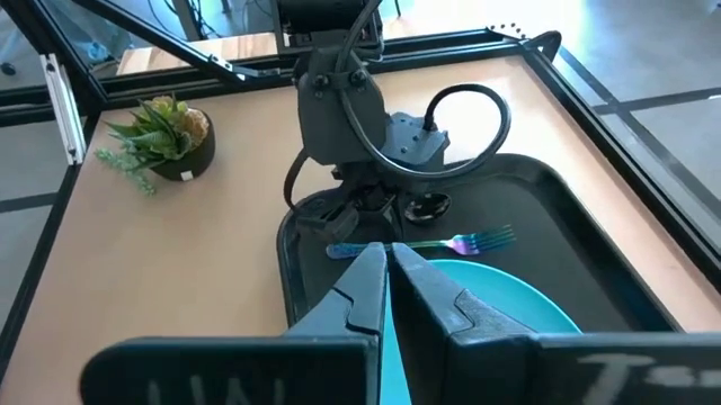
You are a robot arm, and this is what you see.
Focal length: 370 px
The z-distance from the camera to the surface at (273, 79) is 23.6 in.
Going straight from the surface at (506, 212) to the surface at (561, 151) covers 5.8 in.
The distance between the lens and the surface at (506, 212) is 17.7 in.
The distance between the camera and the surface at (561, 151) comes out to 20.1 in.
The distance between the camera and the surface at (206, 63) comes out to 21.9 in.
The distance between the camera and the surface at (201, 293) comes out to 15.5 in.
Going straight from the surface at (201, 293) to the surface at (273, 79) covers 14.4 in.
